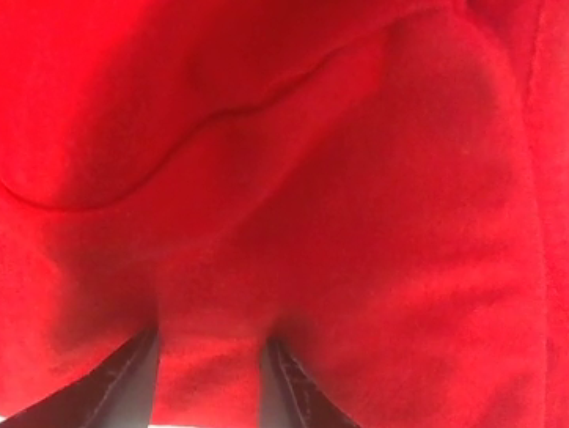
Question: Point 356,367 is how far from the camera? No need to be exact.
Answer: 14 centimeters.

Question: Distance of point 384,370 from the lens? No need to be exact.
Answer: 14 centimeters.

Question: From the camera, how far is point 489,353? No need to be exact.
Answer: 14 centimeters.

Question: In this image, is point 179,73 over 8.6 centimeters away from the camera?
Answer: Yep.

Question: Give me the depth of point 330,362. No need to be exact.
Answer: 14 centimeters.

Question: distance from point 179,73 to point 489,353? No need to be exact.
Answer: 9 centimeters.

Question: How far does point 429,362 lie from the point of view of this shot? No need to be exact.
Answer: 14 centimeters.

Question: Find the depth of point 338,151. No need to be exact.
Answer: 13 centimeters.

